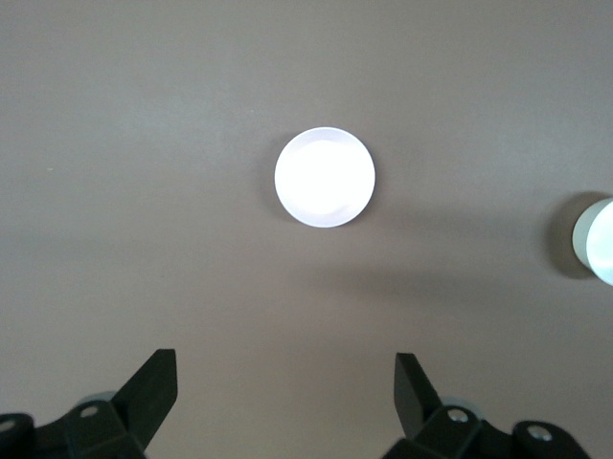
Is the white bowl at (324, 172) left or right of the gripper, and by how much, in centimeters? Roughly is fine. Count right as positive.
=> 3
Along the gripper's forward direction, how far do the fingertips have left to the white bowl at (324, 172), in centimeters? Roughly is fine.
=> 33
